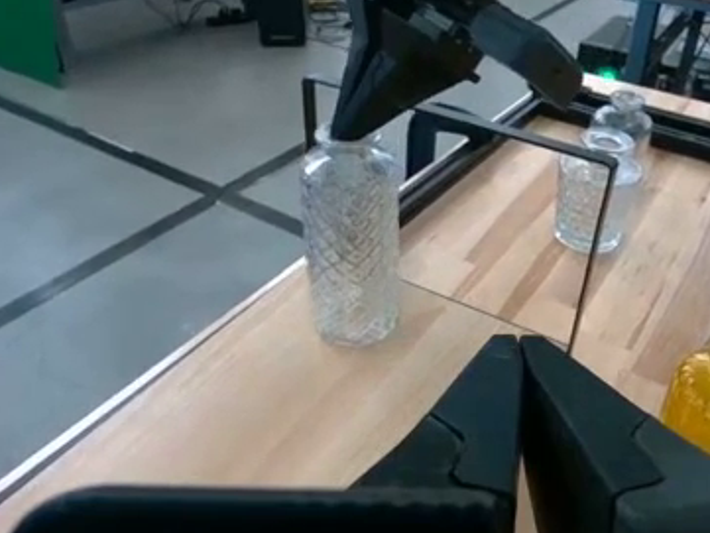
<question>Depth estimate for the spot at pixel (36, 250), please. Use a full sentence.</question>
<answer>The z-distance from the camera to the spot at pixel (36, 250) is 81.6 in.</answer>
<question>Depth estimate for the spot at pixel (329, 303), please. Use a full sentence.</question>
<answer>The z-distance from the camera to the spot at pixel (329, 303) is 15.9 in.</answer>
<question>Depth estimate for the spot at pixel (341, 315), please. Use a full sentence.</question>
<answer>The z-distance from the camera to the spot at pixel (341, 315) is 15.9 in.</answer>
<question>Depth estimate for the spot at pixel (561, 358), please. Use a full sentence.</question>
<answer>The z-distance from the camera to the spot at pixel (561, 358) is 3.6 in.</answer>
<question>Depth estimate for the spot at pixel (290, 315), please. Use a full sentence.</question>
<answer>The z-distance from the camera to the spot at pixel (290, 315) is 16.8 in.</answer>
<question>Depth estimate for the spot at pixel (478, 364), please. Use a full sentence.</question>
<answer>The z-distance from the camera to the spot at pixel (478, 364) is 3.6 in.</answer>
